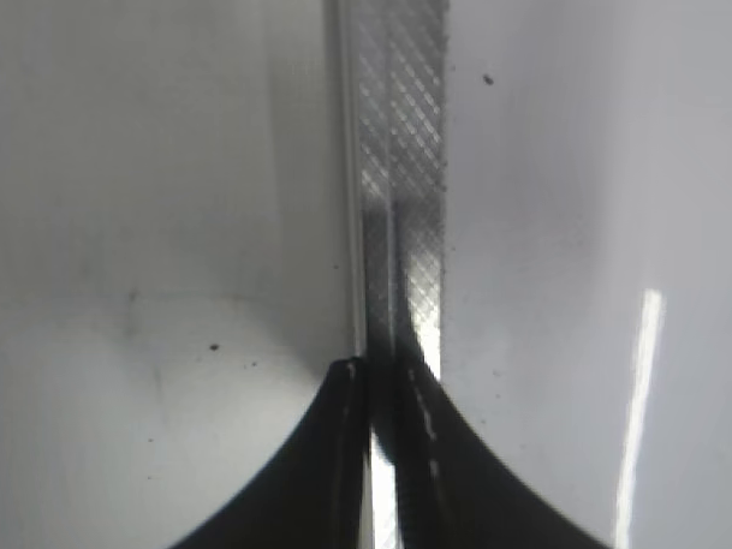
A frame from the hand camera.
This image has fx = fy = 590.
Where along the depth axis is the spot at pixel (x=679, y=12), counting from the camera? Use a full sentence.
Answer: Relative to the camera, the spot at pixel (x=679, y=12) sits at a depth of 4.7 inches.
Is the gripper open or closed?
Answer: Closed, or nearly so
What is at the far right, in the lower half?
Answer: It is a thin, bright white streak that looks like a reflection or a light strip.
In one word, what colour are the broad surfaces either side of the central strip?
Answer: Grey
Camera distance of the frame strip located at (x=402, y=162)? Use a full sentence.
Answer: The distance from the camera to the frame strip located at (x=402, y=162) comes out to 4.5 inches.
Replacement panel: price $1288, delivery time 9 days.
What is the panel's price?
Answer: $1288
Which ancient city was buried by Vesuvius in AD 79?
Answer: Pompeii (also Herculaneum)
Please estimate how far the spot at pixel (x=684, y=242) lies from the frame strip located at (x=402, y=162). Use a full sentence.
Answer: Going straight from the spot at pixel (x=684, y=242) to the frame strip located at (x=402, y=162) covers 2.7 inches.
